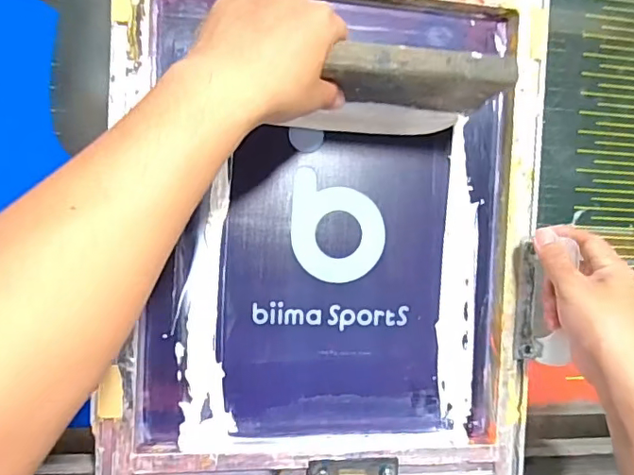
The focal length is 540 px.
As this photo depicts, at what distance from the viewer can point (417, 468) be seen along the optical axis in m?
0.512

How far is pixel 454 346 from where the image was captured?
533 mm

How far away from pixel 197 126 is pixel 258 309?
0.256m

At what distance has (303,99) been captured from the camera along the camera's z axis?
0.348 meters

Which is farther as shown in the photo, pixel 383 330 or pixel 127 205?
pixel 383 330

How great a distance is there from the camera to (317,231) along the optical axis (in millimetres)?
510

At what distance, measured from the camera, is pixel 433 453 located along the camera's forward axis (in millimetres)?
507

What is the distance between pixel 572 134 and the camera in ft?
1.824

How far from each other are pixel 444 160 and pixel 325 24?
22.5 centimetres

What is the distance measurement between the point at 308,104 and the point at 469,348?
310 mm

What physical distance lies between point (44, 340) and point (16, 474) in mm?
52

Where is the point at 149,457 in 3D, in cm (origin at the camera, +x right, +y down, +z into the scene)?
(-14.6, 19.2, 46.5)

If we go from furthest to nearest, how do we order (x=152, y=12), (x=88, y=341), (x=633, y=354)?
(x=152, y=12) → (x=633, y=354) → (x=88, y=341)

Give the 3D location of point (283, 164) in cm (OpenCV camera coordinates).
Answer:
(-3.1, -6.8, 50.3)

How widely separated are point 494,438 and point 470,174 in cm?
26.0

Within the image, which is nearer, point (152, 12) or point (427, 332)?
point (152, 12)

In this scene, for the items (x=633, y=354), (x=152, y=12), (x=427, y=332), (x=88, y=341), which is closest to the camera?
(x=88, y=341)

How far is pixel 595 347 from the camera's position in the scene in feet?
1.348

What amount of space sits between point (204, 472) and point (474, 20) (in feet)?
1.617

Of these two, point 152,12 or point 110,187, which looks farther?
point 152,12

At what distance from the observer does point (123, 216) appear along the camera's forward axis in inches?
9.69

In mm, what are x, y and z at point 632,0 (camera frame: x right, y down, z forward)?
(326, -244, 558)

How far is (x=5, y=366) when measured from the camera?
198 millimetres
